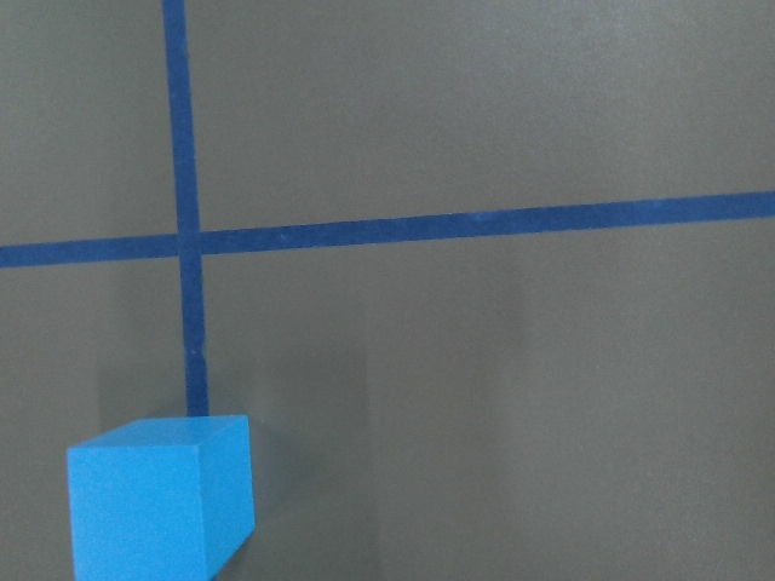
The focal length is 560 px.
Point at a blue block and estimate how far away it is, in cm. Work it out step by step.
Position in the image: (160, 487)
Edges: (70, 504), (252, 496)
Apparent span = √((252 - 70)² + (504 - 496)²) = 182 px
True span ≈ 6.8 cm
Distance = focal length × true span / apparent span = 560 × 6.8 / 182 = 20.9 cm
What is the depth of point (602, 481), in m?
0.226
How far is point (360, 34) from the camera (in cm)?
23.5
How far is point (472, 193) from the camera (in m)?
0.230
